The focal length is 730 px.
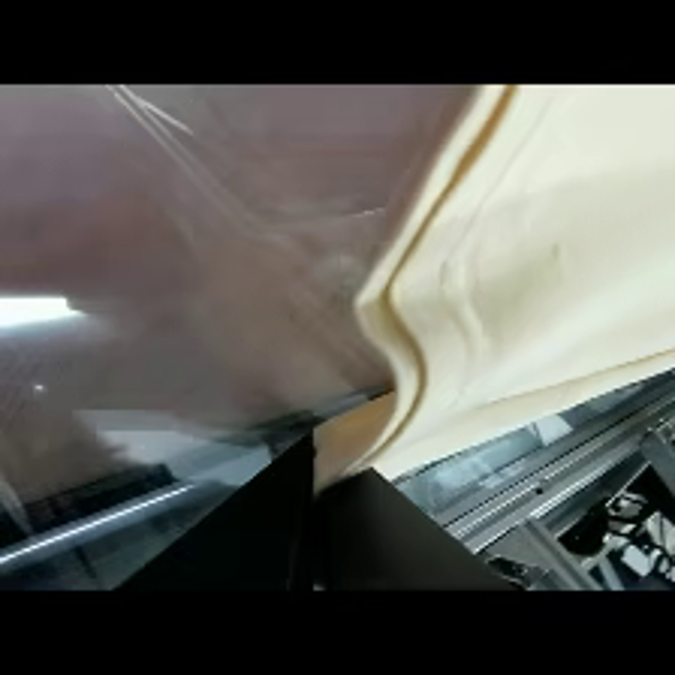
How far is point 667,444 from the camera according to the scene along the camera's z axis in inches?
20.85

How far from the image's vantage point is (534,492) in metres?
0.441

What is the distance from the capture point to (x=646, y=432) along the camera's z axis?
53.9cm

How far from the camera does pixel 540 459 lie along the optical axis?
0.463 metres

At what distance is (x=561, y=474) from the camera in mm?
465

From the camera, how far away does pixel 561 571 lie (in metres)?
0.399

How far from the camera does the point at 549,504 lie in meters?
0.443
